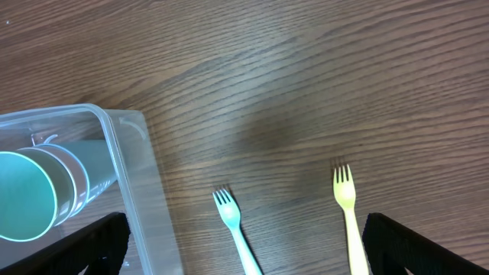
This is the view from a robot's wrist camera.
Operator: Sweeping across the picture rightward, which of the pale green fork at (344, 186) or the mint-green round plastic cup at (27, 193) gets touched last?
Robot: the pale green fork
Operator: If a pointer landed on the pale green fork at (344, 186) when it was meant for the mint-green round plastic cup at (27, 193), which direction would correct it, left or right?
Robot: left
